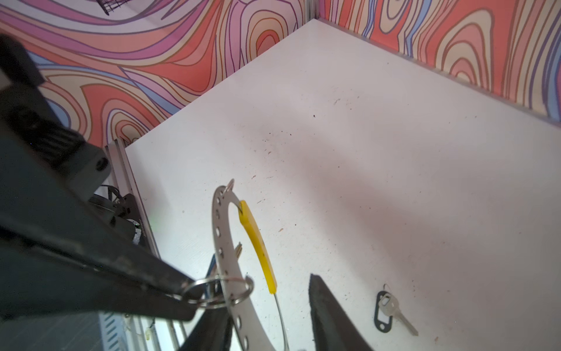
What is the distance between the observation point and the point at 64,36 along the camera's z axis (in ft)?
1.317

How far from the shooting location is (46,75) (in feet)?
1.370

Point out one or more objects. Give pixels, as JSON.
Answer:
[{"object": "small split ring", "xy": [248, 290]}]

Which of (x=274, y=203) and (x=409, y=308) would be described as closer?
(x=409, y=308)

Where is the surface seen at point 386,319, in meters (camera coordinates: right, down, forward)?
(0.165, 0.190, 0.275)

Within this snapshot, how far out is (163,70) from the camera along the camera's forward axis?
54.1 cm

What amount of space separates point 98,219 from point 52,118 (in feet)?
0.244

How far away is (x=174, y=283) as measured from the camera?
62 mm

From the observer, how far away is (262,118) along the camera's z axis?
49.9 cm

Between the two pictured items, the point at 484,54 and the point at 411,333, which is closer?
the point at 411,333

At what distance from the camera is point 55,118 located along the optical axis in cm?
9.5

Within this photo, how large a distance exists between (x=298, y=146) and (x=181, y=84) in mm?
410

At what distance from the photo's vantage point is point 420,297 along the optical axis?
28.0 cm

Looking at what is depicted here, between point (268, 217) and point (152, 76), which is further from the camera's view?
point (152, 76)

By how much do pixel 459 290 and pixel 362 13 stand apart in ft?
2.126

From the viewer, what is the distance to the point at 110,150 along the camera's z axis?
554 mm

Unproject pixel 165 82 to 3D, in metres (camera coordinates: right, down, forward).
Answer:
(-0.296, -0.248, 0.559)

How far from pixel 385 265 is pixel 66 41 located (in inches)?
28.59
